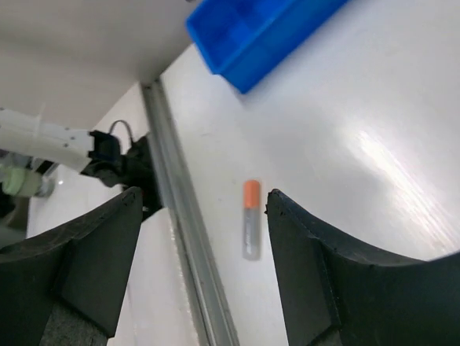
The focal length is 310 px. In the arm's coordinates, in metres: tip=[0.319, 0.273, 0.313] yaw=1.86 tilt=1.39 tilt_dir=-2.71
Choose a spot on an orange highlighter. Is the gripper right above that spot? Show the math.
Orange highlighter: pixel (251, 186)
Spot straight below the gripper: (365, 263)
Gap right in the picture ≈ -0.138 m
Gap up in the picture ≈ 0.124 m
Picture right, in the arm's axes = (cos(yaw), sin(yaw)) = (cos(1.86), sin(1.86)) = (-0.285, 0.958)
Picture up, in the arm's axes = (-sin(yaw), cos(yaw)) = (-0.958, -0.285)
Move = gap right × picture right + gap up × picture up = -0.138 × (-0.285, 0.958) + 0.124 × (-0.958, -0.285) = (-0.079, -0.168) m
Goal = tip + move = (0.319, 0.273) + (-0.079, -0.168) = (0.240, 0.105) m
Distance to move = √((-0.079)² + (-0.168)²) = 0.186 m
Lined up (within 0.02 m)? 0.186 ≥ 0.02, so no
